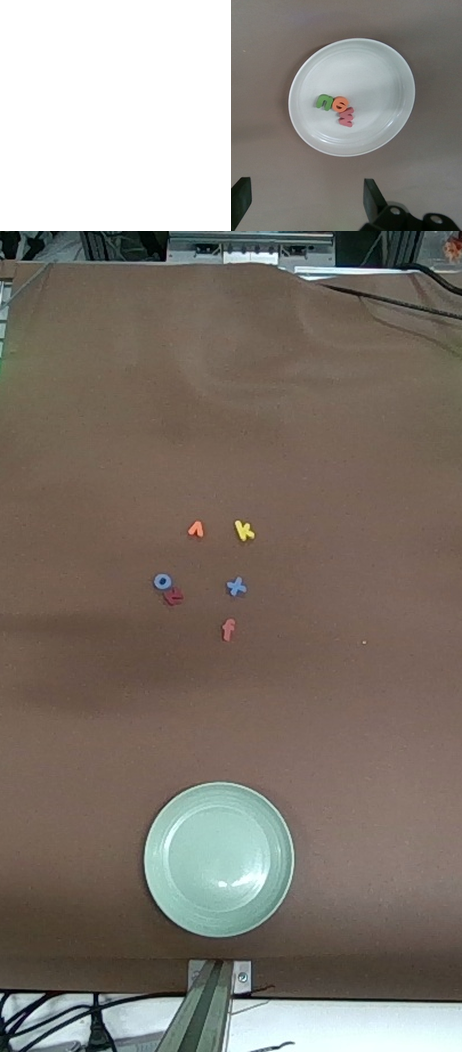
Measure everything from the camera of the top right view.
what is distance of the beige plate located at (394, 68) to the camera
It's roughly 0.286 m from the lens.
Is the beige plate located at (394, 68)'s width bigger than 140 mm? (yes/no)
Yes.
